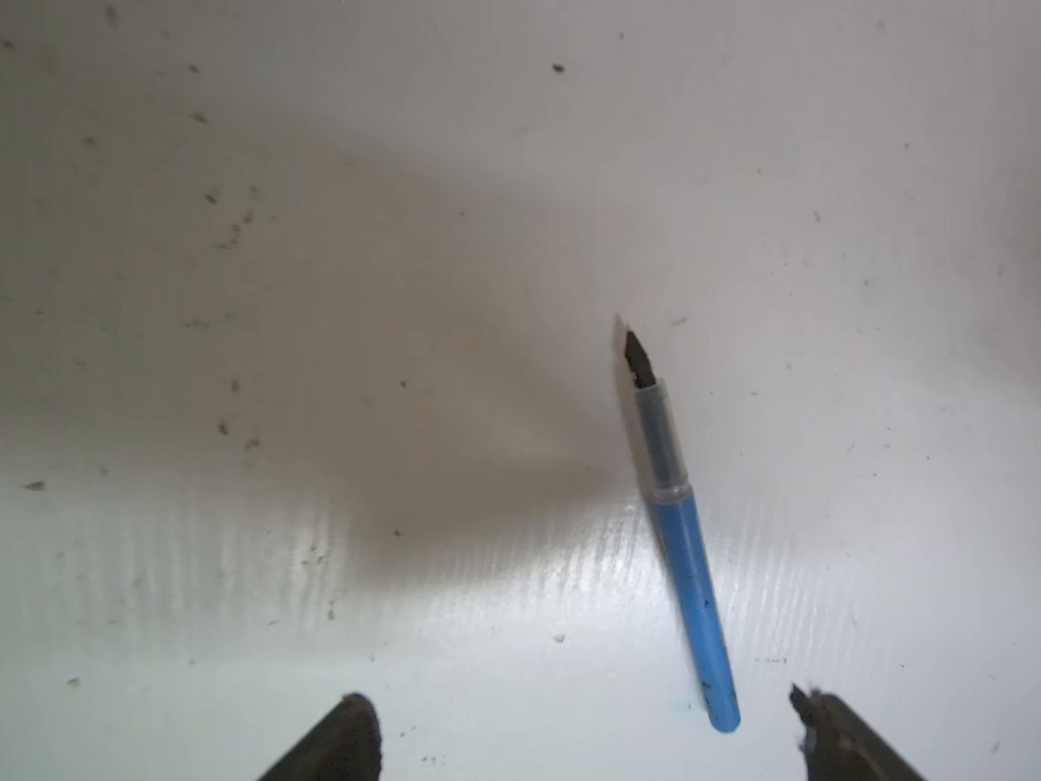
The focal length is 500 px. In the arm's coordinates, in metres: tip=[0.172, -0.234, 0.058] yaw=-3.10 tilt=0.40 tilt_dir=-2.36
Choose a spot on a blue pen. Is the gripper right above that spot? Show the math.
Blue pen: pixel (676, 515)
Where the gripper would land: (536, 597)
Gap right in the picture ≈ 0.040 m
Gap up in the picture ≈ 0.021 m
Picture right, in the arm's axes = (cos(yaw), sin(yaw)) = (cos(-3.10), sin(-3.10)) = (-0.999, -0.042)
Picture up, in the arm's axes = (-sin(yaw), cos(yaw)) = (0.042, -0.999)
Move = gap right × picture right + gap up × picture up = 0.040 × (-0.999, -0.042) + 0.021 × (0.042, -0.999) = (-0.039, -0.023) m
New position = tip + move = (0.172, -0.234) + (-0.039, -0.023) = (0.133, -0.257) m
Distance to move = √((-0.039)² + (-0.023)²) = 0.045 m
Lined up (within 0.02 m)? 0.045 ≥ 0.02, so no
